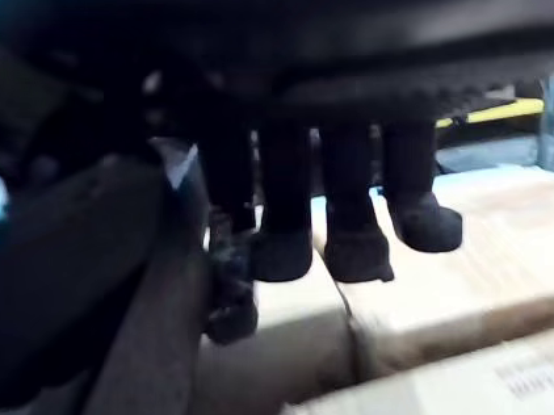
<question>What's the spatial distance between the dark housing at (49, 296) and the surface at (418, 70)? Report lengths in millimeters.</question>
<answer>59</answer>
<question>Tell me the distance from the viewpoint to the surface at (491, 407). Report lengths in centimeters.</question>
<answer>17.5</answer>
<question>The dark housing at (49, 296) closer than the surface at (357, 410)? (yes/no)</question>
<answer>yes</answer>
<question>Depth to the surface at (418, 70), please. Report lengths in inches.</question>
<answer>2.2</answer>
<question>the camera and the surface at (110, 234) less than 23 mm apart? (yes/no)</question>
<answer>no</answer>
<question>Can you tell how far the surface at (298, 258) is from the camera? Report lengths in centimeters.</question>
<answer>9.4</answer>
